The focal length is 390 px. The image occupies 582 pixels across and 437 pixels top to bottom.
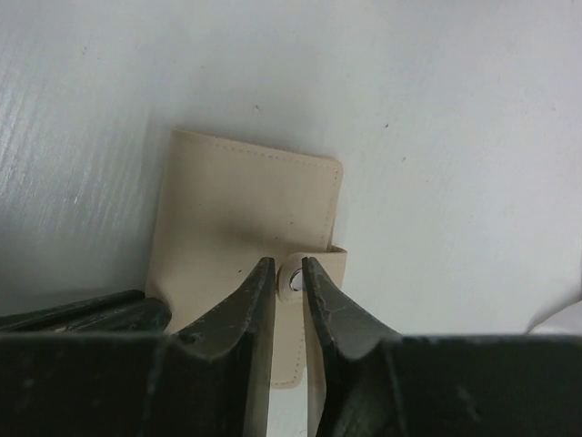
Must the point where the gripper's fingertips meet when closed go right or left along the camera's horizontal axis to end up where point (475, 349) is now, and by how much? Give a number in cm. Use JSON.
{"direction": "right", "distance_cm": 1.7}

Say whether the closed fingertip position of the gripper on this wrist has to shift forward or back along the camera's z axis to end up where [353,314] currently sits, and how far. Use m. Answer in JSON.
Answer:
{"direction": "back", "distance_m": 0.059}

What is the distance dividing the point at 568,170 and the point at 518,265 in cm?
7.6

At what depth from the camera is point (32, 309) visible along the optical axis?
14.2 centimetres

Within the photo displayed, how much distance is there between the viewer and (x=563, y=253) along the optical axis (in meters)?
0.29

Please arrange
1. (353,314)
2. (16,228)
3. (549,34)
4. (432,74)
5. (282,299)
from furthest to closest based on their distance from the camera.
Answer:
(549,34) > (432,74) > (282,299) > (16,228) > (353,314)

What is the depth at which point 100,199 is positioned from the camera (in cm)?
14.5

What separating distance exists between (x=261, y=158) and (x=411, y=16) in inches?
4.34

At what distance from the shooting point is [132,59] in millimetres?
142

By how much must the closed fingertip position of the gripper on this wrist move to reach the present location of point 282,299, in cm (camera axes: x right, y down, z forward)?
(-0.2, 1.7, 1.6)

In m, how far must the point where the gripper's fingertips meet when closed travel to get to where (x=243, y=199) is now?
0.03

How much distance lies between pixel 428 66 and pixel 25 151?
7.26 inches

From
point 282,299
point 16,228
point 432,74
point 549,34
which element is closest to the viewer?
point 16,228

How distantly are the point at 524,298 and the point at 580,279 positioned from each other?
6.8cm

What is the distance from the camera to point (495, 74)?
22.5 cm

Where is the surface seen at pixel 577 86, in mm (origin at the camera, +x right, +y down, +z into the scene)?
(192, -89, 261)

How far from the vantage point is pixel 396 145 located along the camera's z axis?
20.2 cm

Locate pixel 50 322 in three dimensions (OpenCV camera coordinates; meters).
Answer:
(-0.074, 0.032, 0.121)

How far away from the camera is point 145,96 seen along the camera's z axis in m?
0.15

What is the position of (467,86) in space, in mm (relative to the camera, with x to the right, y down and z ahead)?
(98, -73, 217)

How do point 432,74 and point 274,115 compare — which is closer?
point 274,115

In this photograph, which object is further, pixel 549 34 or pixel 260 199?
pixel 549 34

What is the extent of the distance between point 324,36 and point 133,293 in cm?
13.5

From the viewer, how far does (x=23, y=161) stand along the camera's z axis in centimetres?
13.3

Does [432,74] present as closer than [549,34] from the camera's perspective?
Yes

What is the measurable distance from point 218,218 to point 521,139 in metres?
0.20

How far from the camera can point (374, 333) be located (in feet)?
0.26
